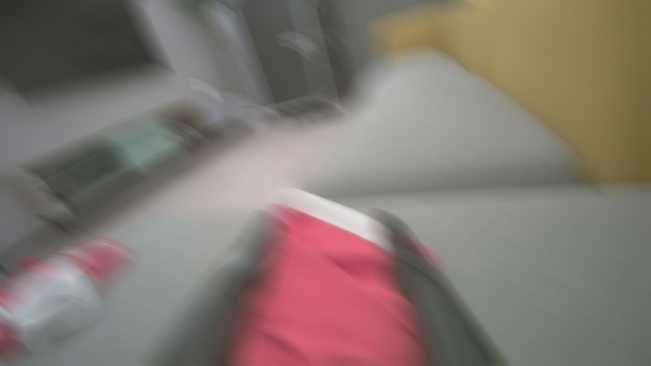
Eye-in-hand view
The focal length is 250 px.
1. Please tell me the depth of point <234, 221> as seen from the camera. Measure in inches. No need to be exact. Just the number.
17
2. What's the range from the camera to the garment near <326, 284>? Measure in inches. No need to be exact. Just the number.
7
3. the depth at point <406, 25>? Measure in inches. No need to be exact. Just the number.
87
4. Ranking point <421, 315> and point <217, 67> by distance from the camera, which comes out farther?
point <217, 67>
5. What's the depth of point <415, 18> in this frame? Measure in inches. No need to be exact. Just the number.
87
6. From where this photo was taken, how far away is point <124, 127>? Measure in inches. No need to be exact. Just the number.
70
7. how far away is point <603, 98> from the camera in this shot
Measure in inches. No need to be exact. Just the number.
15
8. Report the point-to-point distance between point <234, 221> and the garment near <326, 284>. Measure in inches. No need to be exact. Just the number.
12
